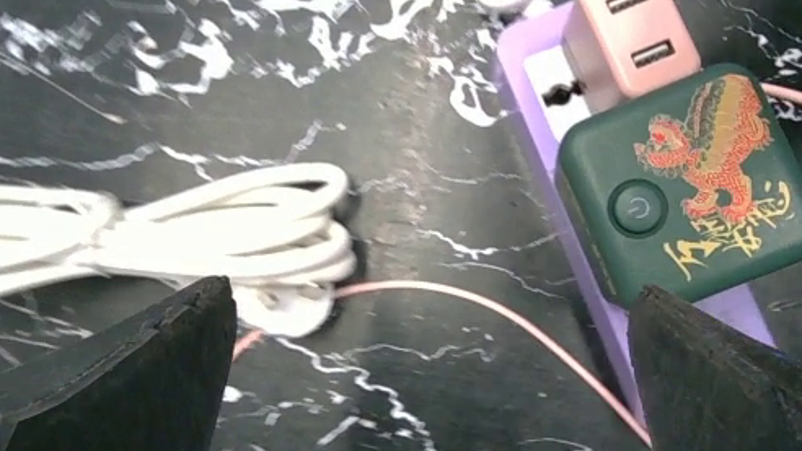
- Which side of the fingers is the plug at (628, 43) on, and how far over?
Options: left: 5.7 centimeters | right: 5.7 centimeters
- right: 5.7 centimeters
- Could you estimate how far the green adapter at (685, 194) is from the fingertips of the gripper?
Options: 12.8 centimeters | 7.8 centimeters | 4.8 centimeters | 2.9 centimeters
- 7.8 centimeters
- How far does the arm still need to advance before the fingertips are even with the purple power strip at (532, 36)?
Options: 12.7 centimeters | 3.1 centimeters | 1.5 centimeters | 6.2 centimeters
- 12.7 centimeters
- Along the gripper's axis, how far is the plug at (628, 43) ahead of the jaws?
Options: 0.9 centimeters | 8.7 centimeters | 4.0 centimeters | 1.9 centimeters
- 8.7 centimeters
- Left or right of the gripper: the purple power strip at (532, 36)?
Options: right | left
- right
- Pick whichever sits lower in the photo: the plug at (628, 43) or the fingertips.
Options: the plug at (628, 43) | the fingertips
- the fingertips
